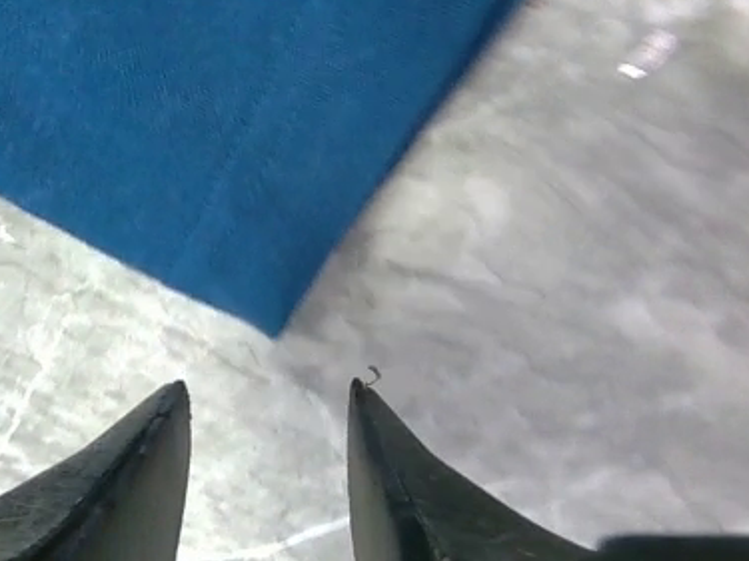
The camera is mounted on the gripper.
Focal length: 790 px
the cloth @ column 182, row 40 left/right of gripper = left
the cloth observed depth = 13.4 centimeters
